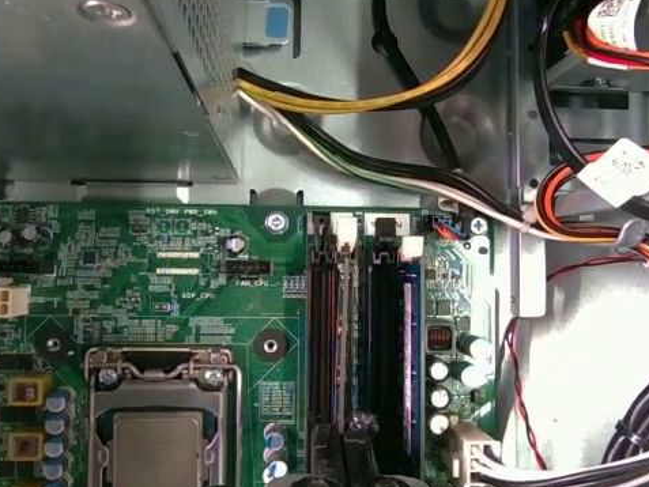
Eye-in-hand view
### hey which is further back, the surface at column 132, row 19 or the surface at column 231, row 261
The surface at column 231, row 261

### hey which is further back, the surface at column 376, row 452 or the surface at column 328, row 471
The surface at column 376, row 452

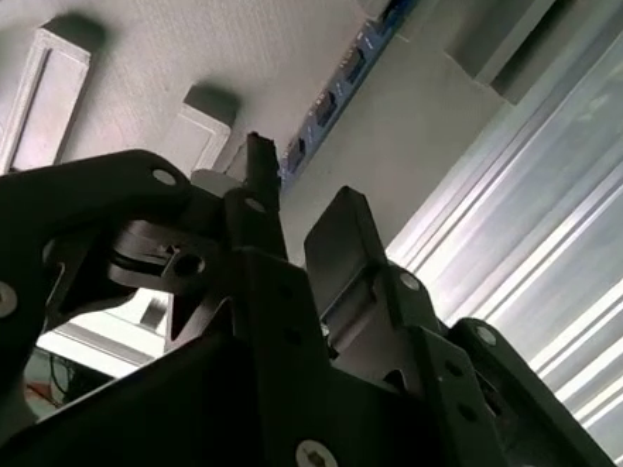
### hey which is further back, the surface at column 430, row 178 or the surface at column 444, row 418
The surface at column 430, row 178

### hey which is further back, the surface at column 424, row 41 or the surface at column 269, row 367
The surface at column 424, row 41

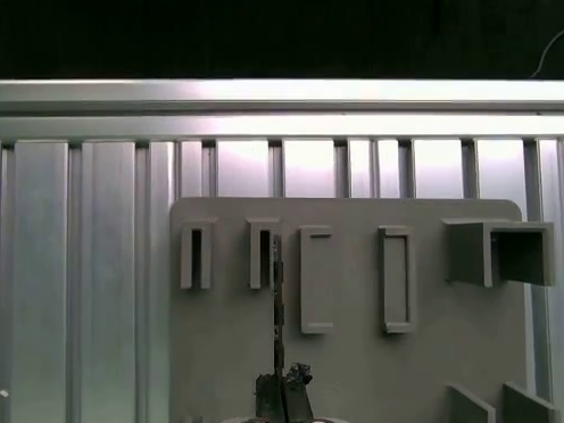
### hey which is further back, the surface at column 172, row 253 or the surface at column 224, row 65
The surface at column 224, row 65

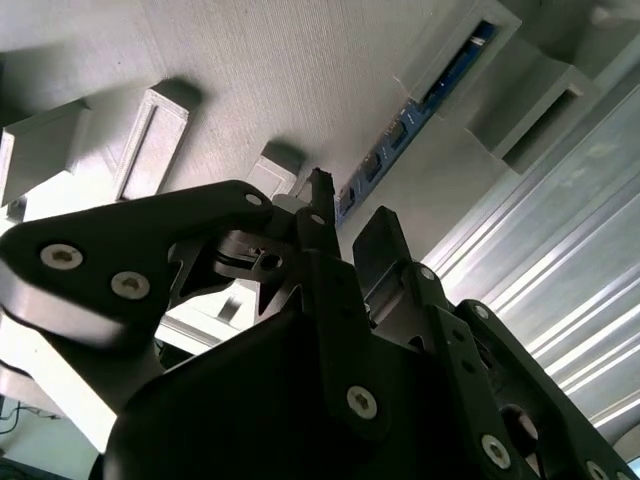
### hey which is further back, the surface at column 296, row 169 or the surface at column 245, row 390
The surface at column 296, row 169

